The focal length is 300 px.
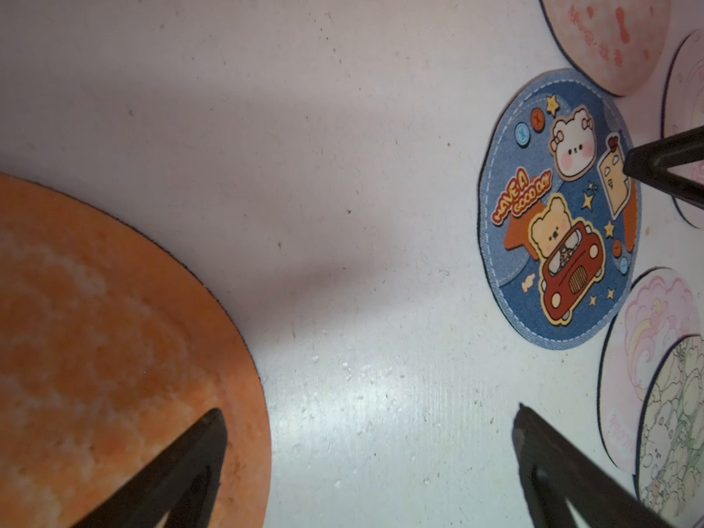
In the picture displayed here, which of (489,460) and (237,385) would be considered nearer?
(237,385)

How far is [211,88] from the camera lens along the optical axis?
11.8 cm

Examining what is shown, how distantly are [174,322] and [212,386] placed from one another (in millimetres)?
28

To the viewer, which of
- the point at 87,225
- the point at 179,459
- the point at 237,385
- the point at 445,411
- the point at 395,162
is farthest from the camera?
the point at 445,411

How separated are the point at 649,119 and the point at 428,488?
325 mm

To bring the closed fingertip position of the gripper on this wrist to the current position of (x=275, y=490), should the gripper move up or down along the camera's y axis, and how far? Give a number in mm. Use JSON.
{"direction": "down", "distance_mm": 48}

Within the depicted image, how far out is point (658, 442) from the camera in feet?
0.883

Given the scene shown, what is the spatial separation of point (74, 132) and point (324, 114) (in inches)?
3.57

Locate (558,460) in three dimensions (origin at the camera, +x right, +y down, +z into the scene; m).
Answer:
(0.051, 0.045, 0.071)

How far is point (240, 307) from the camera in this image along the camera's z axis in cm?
12.8

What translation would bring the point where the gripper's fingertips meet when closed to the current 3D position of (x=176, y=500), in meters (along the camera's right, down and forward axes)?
(-0.047, 0.005, -0.021)

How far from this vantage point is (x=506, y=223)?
0.594ft

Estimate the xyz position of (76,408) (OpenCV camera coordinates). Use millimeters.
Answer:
(-93, 46, 105)

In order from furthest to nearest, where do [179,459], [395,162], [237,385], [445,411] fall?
[445,411], [395,162], [237,385], [179,459]

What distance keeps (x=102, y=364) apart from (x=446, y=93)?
0.192m

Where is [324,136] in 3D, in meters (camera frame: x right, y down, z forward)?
(-0.012, -0.055, 0.136)

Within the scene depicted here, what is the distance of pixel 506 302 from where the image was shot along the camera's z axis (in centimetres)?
18.6

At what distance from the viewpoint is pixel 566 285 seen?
0.208 metres

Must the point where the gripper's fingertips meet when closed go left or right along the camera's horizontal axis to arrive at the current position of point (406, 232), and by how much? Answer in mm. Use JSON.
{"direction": "right", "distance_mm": 25}

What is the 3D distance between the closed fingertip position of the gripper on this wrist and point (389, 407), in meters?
0.068

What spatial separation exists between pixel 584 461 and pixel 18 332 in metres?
0.165

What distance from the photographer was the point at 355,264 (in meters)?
0.146

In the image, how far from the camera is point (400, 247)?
0.509 ft

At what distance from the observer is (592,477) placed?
0.064 meters

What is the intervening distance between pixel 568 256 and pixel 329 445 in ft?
0.656

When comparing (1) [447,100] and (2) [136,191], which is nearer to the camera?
(2) [136,191]
